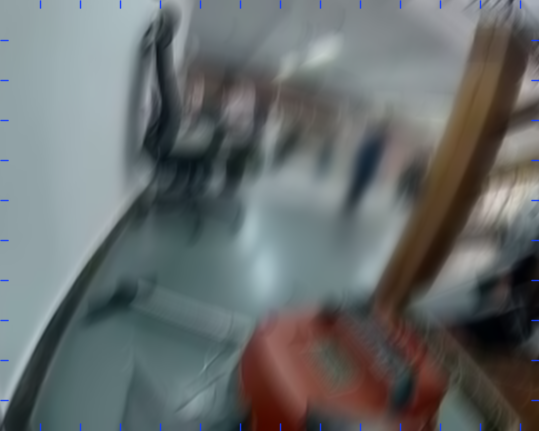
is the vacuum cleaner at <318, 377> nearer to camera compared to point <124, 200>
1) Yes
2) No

1)

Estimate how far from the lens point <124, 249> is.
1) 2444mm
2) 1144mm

2)

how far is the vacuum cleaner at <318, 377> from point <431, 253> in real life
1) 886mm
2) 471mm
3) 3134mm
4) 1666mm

1)

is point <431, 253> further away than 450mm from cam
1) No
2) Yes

2)

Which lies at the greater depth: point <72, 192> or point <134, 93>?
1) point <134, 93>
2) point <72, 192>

1)

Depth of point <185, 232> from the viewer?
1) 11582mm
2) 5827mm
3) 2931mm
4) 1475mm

4)

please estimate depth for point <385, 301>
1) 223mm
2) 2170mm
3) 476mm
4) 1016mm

4)

